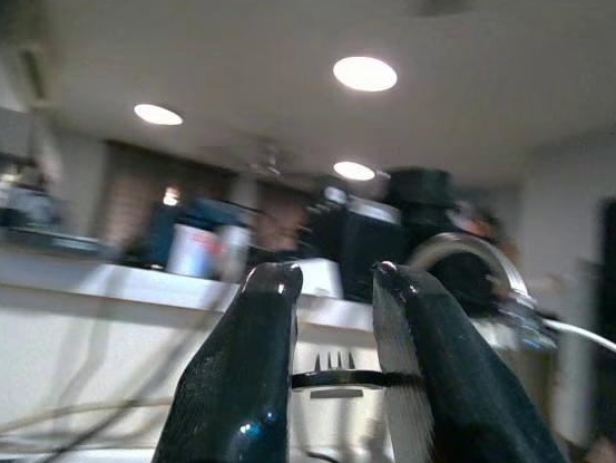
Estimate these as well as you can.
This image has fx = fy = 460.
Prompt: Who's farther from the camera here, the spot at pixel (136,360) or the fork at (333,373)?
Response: The spot at pixel (136,360)

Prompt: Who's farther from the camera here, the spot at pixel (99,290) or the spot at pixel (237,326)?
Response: The spot at pixel (99,290)

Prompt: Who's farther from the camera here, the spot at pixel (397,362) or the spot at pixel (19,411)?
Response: The spot at pixel (19,411)

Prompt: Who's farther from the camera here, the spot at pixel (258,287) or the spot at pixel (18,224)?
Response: The spot at pixel (18,224)

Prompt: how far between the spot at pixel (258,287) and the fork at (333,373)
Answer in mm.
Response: ~28 millimetres

